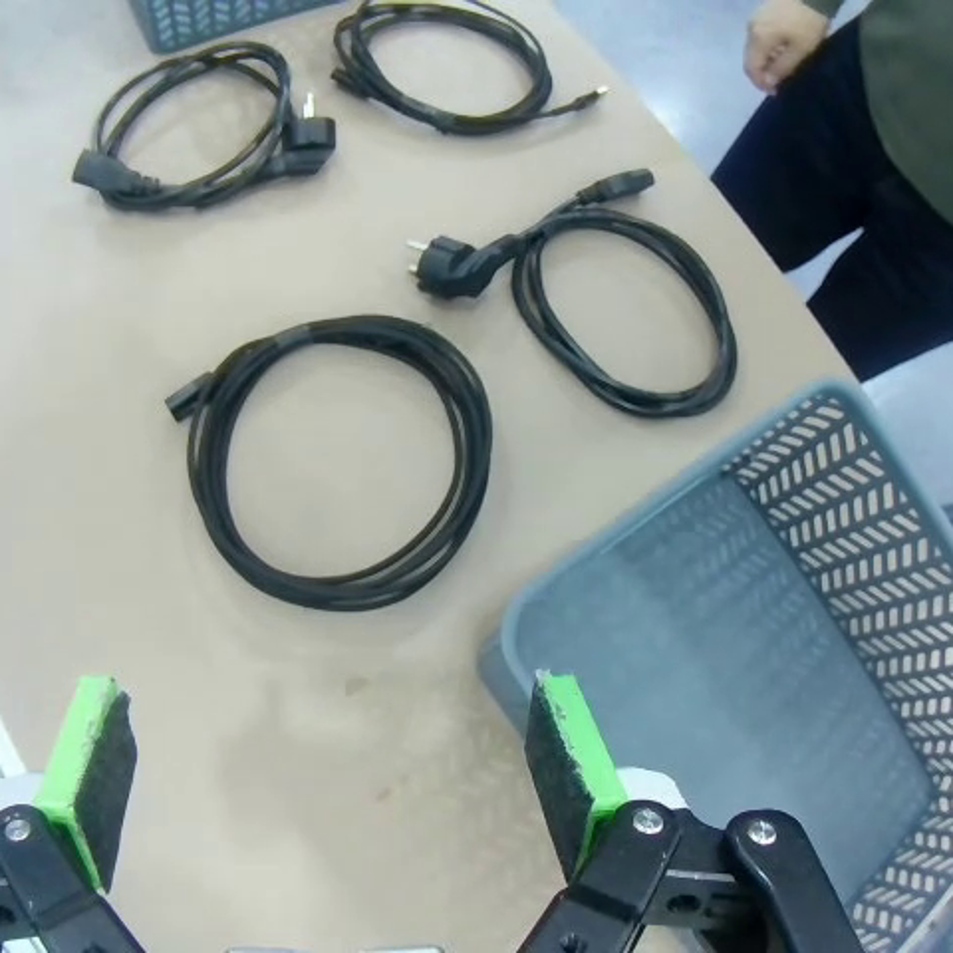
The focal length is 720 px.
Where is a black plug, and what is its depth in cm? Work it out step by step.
Position in the image: (453, 269)
Endpoints: (410, 268), (501, 266)
Span in pixels = √((501 - 410)² + (268 - 266)²) = 91 px
Real span ≈ 5.8 cm
Depth = focal length · real span / span in pixels = 720 · 5.8 / 91 = 45.9 cm
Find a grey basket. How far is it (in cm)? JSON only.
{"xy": [779, 636], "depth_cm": 43.2}
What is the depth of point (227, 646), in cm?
39.1
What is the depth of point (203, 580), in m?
0.40
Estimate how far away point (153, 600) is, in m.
0.39
